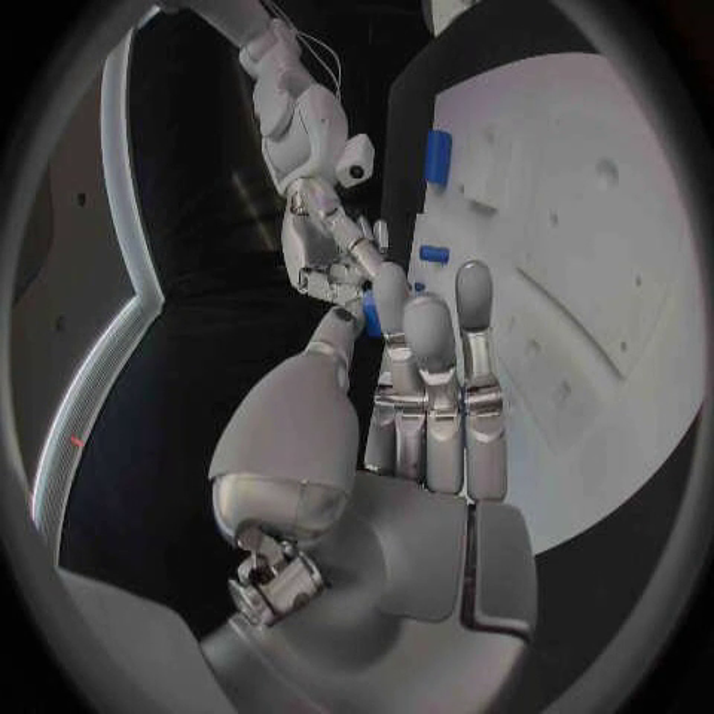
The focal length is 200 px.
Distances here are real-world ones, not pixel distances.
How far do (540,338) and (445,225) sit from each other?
0.188m

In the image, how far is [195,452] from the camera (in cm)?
69.2

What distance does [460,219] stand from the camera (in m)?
0.216

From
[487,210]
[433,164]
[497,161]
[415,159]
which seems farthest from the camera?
[415,159]

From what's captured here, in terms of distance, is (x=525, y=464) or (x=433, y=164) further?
(x=433, y=164)

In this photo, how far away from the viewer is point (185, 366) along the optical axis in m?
1.015

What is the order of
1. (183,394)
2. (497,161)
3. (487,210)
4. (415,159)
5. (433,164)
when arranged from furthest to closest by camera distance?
1. (183,394)
2. (415,159)
3. (433,164)
4. (487,210)
5. (497,161)

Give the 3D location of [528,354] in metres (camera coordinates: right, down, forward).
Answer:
(0.140, 0.001, 0.134)

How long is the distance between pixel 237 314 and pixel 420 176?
142.6cm

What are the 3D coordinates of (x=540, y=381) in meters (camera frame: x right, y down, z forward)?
(0.142, 0.018, 0.122)

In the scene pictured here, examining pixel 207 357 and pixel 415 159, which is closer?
pixel 415 159

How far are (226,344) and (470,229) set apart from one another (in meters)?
1.357

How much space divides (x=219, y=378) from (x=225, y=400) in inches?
6.22

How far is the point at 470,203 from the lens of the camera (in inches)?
7.53

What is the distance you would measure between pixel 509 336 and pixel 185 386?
1399 millimetres

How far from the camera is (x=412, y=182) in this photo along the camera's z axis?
0.371 m

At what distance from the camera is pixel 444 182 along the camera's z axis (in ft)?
0.750

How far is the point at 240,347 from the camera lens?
1119mm

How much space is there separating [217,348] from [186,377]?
24.8 cm

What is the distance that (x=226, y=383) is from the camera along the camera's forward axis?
0.950 metres

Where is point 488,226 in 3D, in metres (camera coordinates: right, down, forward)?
(0.132, -0.105, 0.169)

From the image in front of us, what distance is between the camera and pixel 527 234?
0.397 feet

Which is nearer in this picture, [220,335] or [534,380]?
[534,380]
